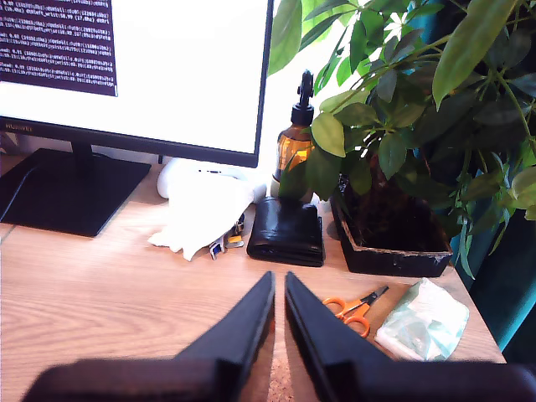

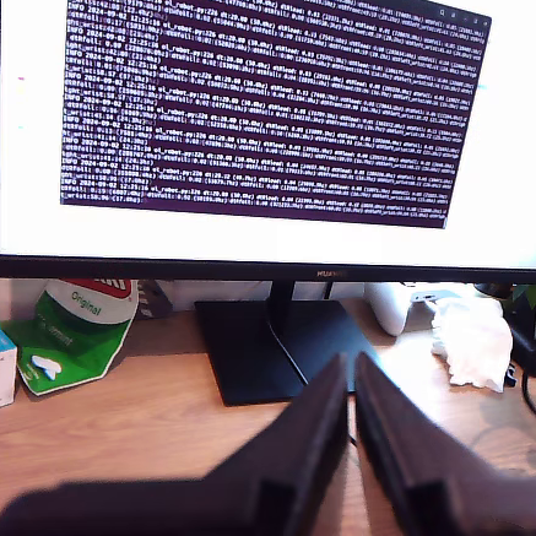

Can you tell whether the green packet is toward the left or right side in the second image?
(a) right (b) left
(b) left
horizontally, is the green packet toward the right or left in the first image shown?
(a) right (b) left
(a) right
